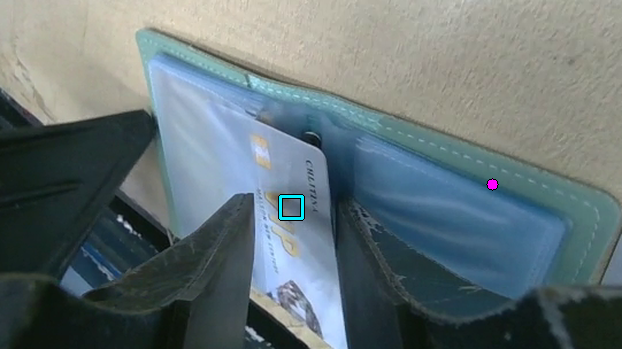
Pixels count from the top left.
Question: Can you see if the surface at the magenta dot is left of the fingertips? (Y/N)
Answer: N.

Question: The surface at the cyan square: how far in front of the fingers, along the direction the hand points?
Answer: The surface at the cyan square: 0.8 centimetres.

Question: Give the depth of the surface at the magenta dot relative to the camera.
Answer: Roughly 12.2 centimetres from the viewpoint.

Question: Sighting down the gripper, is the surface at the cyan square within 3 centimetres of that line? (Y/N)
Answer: Y.

